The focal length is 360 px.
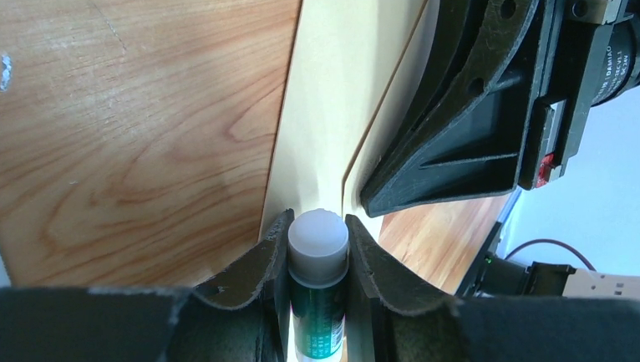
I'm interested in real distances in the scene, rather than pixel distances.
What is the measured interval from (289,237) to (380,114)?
4.22 inches

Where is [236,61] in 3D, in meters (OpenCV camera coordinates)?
(-0.026, -0.037, 0.111)

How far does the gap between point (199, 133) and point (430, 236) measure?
0.270 meters

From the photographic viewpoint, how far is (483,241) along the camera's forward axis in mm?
575

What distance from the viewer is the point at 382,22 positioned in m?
0.167

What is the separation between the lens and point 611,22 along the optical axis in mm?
137

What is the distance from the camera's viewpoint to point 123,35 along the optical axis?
0.084 m

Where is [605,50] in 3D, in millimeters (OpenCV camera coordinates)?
(120, -55, 149)

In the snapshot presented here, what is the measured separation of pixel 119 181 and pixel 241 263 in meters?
0.039

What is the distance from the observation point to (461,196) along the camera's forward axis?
0.641ft

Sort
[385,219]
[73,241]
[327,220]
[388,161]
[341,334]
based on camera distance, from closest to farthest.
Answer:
[73,241] < [327,220] < [341,334] < [388,161] < [385,219]

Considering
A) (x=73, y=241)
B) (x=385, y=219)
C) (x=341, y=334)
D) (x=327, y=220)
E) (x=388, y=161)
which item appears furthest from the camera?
(x=385, y=219)

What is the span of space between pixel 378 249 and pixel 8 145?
9.0 centimetres

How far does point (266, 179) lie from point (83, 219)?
2.46 inches

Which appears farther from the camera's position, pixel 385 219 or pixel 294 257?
pixel 385 219

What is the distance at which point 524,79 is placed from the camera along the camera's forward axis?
0.158 meters

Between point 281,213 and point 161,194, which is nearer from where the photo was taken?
point 161,194

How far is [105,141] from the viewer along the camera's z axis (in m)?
0.088

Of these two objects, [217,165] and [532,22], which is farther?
[532,22]

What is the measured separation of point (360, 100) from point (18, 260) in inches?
5.41

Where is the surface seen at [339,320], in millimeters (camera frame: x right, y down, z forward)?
(7, 48, 123)

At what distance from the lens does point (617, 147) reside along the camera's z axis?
2.137 feet

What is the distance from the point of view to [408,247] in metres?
0.291
